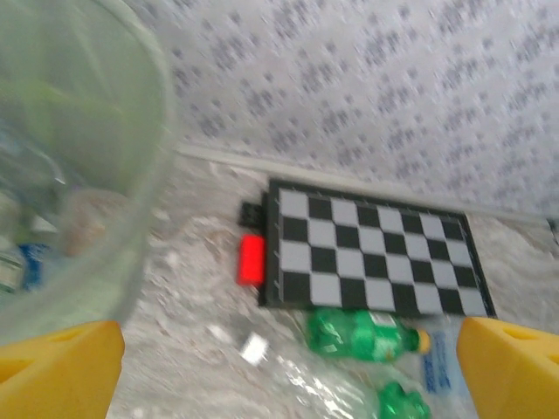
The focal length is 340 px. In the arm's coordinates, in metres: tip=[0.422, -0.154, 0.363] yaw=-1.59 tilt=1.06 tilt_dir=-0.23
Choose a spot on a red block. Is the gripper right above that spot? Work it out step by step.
Red block: at (251, 259)
Spot straight below the gripper: (181, 405)
Offset right in the image ≈ 0.060 m
Offset up in the image ≈ 0.163 m
Image right, in the arm's axes = (cos(yaw), sin(yaw)) = (cos(-1.59), sin(-1.59)) = (-0.019, -1.000)
Image up, in the arm's axes = (-sin(yaw), cos(yaw)) = (1.000, -0.019)
Move = offset right · image right + offset up · image up = 0.060 · (-0.019, -1.000) + 0.163 · (1.000, -0.019) = (0.162, -0.063) m
Goal = tip + move = (0.422, -0.154) + (0.162, -0.063) = (0.584, -0.217) m
Distance to move = √(0.162² + (-0.063)²) = 0.174 m
Lined up (within 0.02 m)? 0.174 ≥ 0.02, so no
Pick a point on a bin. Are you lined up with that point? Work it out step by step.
Bin: at (79, 175)
Spot straight below the gripper: (181, 405)
Offset right in the image ≈ -0.152 m
Offset up in the image ≈ 0.218 m
Image right, in the arm's axes = (cos(yaw), sin(yaw)) = (cos(-1.59), sin(-1.59)) = (-0.019, -1.000)
Image up, in the arm's axes = (-sin(yaw), cos(yaw)) = (1.000, -0.019)
Move = offset right · image right + offset up · image up = -0.152 · (-0.019, -1.000) + 0.218 · (1.000, -0.019) = (0.221, 0.148) m
Goal = tip + move = (0.422, -0.154) + (0.221, 0.148) = (0.643, -0.006) m
Distance to move = √(0.221² + 0.148²) = 0.266 m
Lined up (within 0.02 m)? 0.266 ≥ 0.02, so no
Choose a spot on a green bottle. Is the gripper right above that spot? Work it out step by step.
Green bottle: at (367, 333)
Spot straight below the gripper: (181, 405)
Offset right in the image ≈ 0.201 m
Offset up in the image ≈ 0.077 m
Image right, in the arm's axes = (cos(yaw), sin(yaw)) = (cos(-1.59), sin(-1.59)) = (-0.019, -1.000)
Image up, in the arm's axes = (-sin(yaw), cos(yaw)) = (1.000, -0.019)
Move = offset right · image right + offset up · image up = 0.201 · (-0.019, -1.000) + 0.077 · (1.000, -0.019) = (0.073, -0.202) m
Goal = tip + move = (0.422, -0.154) + (0.073, -0.202) = (0.495, -0.356) m
Distance to move = √(0.073² + (-0.202)²) = 0.215 m
Lined up (within 0.02 m)? 0.215 ≥ 0.02, so no
